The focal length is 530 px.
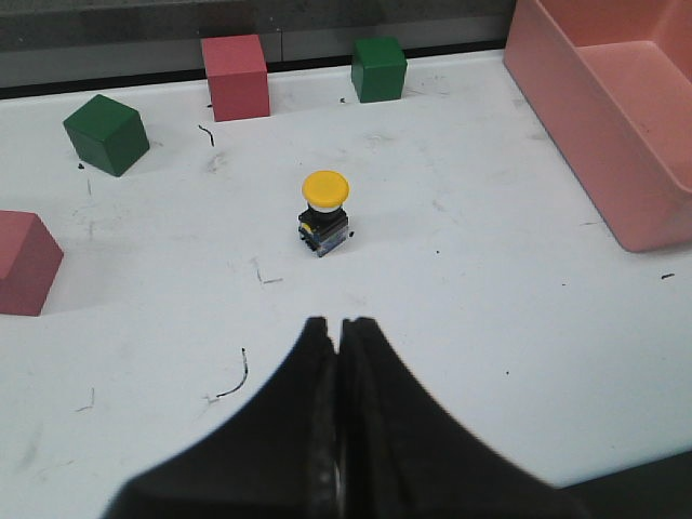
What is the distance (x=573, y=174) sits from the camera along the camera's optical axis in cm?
55.2

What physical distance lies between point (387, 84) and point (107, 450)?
0.433 metres

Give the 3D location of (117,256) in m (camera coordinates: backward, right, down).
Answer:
(-0.460, -0.198, 0.019)

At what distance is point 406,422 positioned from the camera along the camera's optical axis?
3.03 inches

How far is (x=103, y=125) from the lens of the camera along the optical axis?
1.581 ft

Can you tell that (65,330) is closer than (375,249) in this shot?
Yes

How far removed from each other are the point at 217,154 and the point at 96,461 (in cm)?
29.6

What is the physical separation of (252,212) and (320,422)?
432 millimetres

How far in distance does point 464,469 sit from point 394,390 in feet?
0.080

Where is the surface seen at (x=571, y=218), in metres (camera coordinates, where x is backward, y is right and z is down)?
(-0.518, 0.218, -0.016)

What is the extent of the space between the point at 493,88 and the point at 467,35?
0.243 ft

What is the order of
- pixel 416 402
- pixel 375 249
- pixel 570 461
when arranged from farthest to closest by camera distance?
pixel 375 249, pixel 570 461, pixel 416 402

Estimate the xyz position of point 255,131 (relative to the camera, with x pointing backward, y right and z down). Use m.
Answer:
(-0.559, -0.096, -0.109)

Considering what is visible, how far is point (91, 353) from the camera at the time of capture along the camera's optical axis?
40.8 centimetres

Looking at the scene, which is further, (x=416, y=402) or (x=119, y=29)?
(x=119, y=29)

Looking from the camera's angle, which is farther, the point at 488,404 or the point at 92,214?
the point at 92,214

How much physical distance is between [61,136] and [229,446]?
21.82 inches

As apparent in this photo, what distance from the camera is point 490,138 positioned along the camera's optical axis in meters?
0.576

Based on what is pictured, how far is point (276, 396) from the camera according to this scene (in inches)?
3.31

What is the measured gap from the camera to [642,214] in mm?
466

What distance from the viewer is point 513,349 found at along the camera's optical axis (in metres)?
0.435

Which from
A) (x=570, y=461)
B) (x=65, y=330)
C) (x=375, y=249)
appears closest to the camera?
(x=570, y=461)

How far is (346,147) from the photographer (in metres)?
0.556
